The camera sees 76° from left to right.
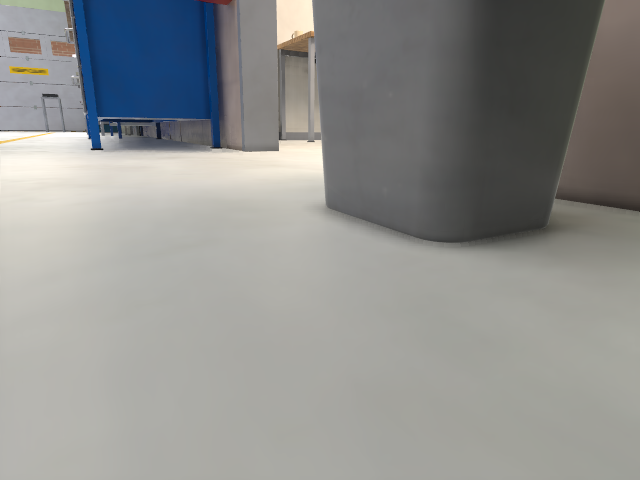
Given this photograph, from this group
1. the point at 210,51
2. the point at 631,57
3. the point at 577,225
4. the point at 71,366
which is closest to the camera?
the point at 71,366

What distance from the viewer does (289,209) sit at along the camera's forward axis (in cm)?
58.4

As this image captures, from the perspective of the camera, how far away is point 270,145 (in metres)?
2.080

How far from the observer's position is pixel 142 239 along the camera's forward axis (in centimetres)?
42.0

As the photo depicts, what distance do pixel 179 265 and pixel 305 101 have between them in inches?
161.49

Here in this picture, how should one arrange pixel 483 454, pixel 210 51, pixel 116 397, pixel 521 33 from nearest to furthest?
1. pixel 483 454
2. pixel 116 397
3. pixel 521 33
4. pixel 210 51

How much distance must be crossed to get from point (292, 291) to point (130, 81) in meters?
2.173

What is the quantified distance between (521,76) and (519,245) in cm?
16.2

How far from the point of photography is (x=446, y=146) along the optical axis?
0.385m

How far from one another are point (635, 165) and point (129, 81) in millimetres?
2155

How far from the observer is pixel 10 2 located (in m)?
8.567

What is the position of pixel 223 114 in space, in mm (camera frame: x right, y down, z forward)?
(-543, -706, 2298)

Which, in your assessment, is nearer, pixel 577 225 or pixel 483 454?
pixel 483 454

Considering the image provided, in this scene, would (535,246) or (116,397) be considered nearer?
(116,397)

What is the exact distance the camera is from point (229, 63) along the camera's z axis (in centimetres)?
210.5

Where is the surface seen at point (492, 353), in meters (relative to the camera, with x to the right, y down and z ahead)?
(0.089, 0.059, 0.211)

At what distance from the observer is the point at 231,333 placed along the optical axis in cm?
22.9

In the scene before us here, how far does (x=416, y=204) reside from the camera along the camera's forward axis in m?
0.422

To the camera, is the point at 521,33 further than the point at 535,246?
No

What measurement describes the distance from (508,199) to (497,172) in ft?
0.126

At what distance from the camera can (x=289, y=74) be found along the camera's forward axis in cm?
403.5

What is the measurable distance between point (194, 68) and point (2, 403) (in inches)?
91.18

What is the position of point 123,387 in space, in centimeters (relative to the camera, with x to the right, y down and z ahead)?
(-8.7, 6.5, 18.1)
